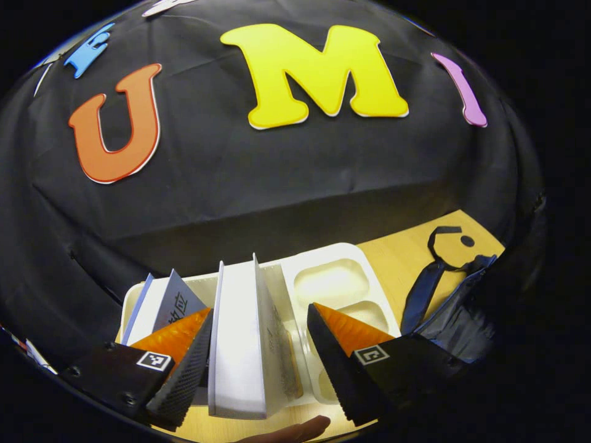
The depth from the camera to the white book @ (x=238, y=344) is 4 inches.
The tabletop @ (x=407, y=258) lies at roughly 17 inches from the camera.
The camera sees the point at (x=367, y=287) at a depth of 8 inches.
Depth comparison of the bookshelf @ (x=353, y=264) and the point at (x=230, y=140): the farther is the point at (x=230, y=140).
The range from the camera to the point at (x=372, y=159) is 15 inches.
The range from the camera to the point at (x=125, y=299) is 7 inches.
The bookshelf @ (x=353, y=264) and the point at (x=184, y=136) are 15 inches apart.
